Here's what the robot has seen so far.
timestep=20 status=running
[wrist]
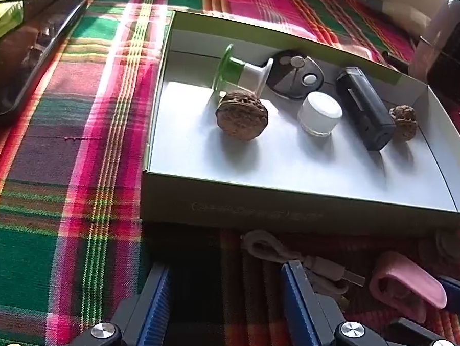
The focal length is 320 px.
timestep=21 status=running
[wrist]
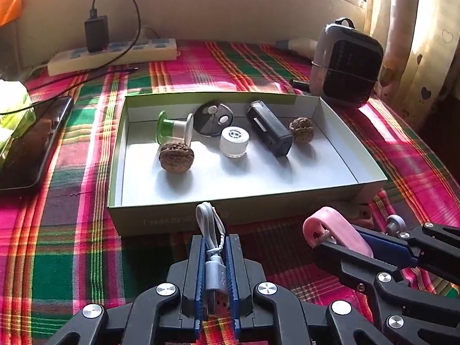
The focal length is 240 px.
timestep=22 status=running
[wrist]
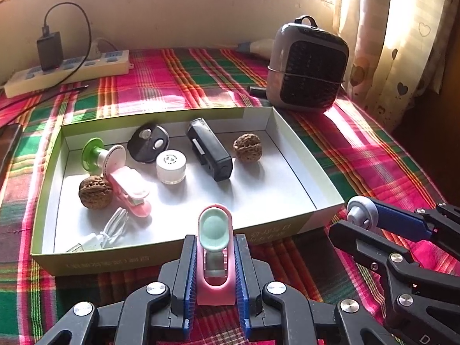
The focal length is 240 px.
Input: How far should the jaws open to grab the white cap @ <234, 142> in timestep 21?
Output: About 2.6 cm across.
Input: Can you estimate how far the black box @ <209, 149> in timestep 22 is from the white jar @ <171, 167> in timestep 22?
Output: Close to 3.8 cm.
